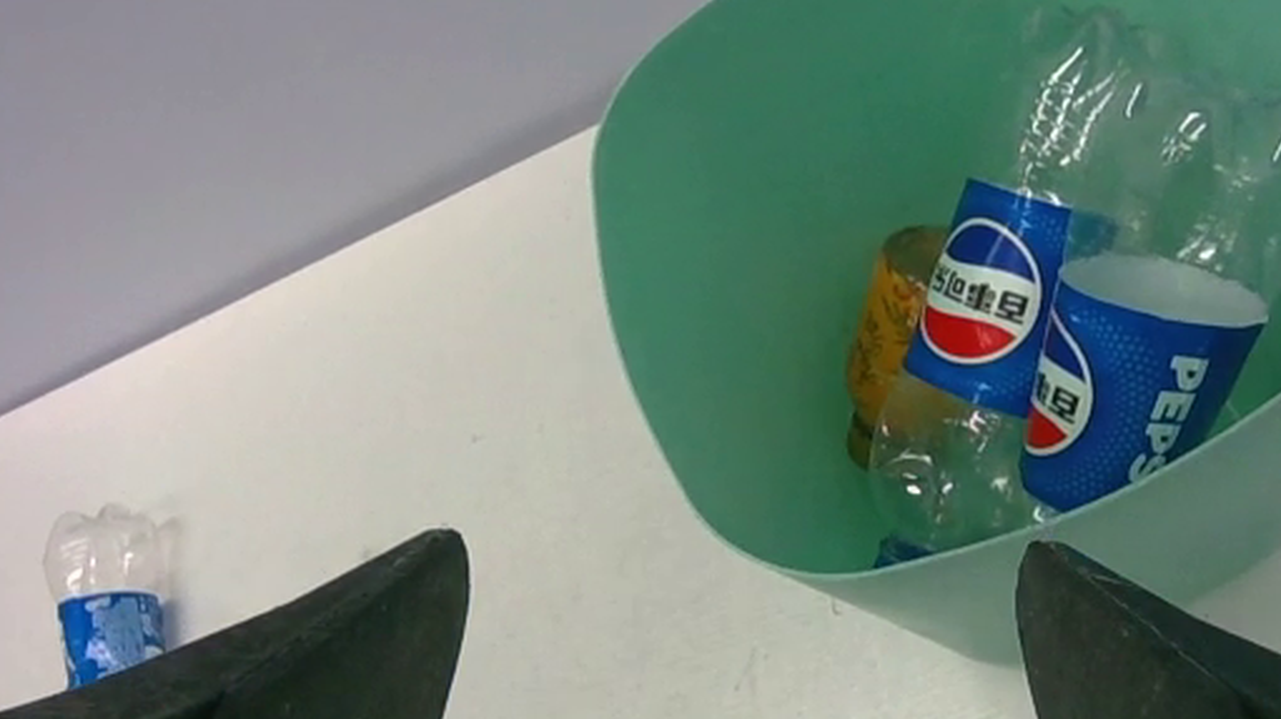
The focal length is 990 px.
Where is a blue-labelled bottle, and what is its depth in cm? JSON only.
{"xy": [1171, 284], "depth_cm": 31.2}
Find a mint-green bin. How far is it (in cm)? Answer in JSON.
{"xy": [798, 126], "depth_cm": 37.7}
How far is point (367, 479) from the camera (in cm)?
65.7
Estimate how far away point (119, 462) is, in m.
0.760
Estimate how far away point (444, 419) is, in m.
0.651
